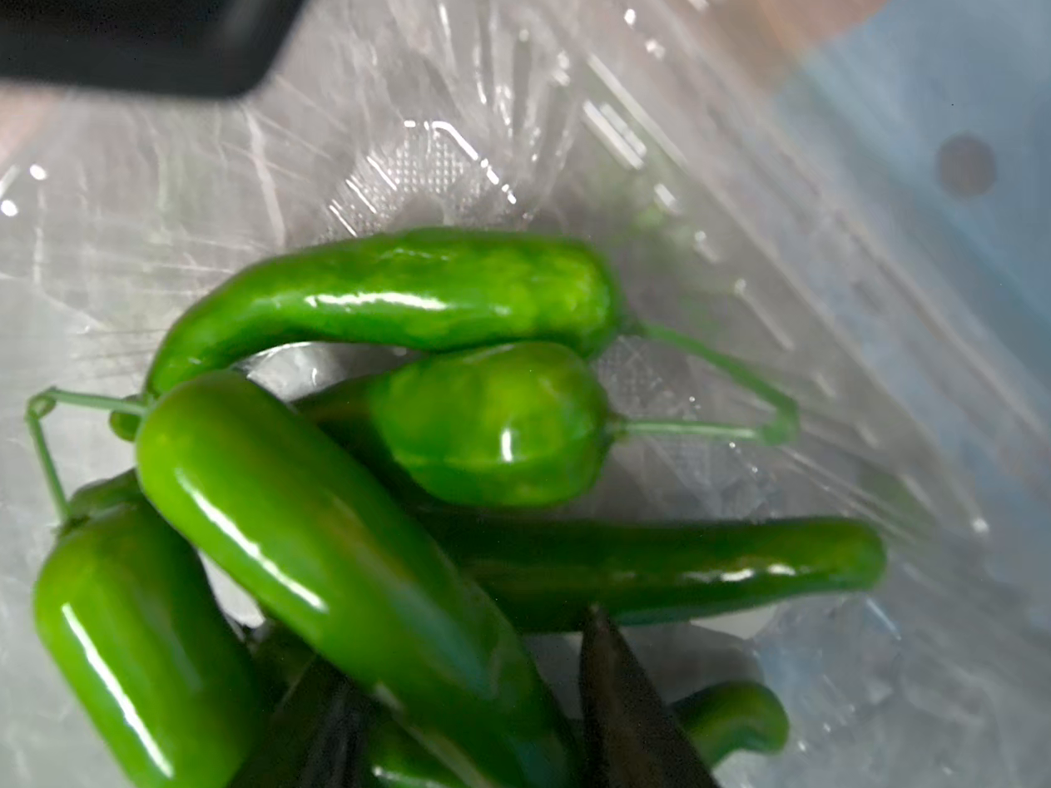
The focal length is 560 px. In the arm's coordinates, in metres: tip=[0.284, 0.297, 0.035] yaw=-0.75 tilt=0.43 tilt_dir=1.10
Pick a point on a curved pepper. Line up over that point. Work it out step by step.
Curved pepper: pixel (142, 644)
Going straight down, the gripper lands at: (476, 643)
Error right in the picture ≈ -0.054 m
Error up in the picture ≈ 0.002 m
Picture right, in the arm's axes = (cos(yaw), sin(yaw)) = (cos(-0.75), sin(-0.75)) = (0.732, -0.682)
Picture up, in the arm's axes = (-sin(yaw), cos(yaw)) = (0.682, 0.732)
Move = error right × picture right + error up × picture up = -0.054 × (0.732, -0.682) + 0.002 × (0.682, 0.732) = (-0.038, 0.038) m
Target = tip + move = (0.284, 0.297) + (-0.038, 0.038) = (0.246, 0.335) m
Length of the move = √((-0.038)² + 0.038²) = 0.054 m
Lined up before the move (within 0.02 m)? 0.054 ≥ 0.02, so no
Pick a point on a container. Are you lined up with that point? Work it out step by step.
Container: pixel (536, 58)
Going straight down, the gripper lands at: (476, 643)
Error right in the picture ≈ 0.008 m
Error up in the picture ≈ 0.098 m
Picture right, in the arm's axes = (cos(yaw), sin(yaw)) = (cos(-0.75), sin(-0.75)) = (0.732, -0.682)
Picture up, in the arm's axes = (-sin(yaw), cos(yaw)) = (0.682, 0.732)
Move = error right × picture right + error up × picture up = 0.008 × (0.732, -0.682) + 0.098 × (0.682, 0.732) = (0.073, 0.066) m
Target = tip + move = (0.284, 0.297) + (0.073, 0.066) = (0.357, 0.363) m
Length of the move = √(0.073² + 0.066²) = 0.098 m
Lined up (within 0.02 m)? 0.098 ≥ 0.02, so no
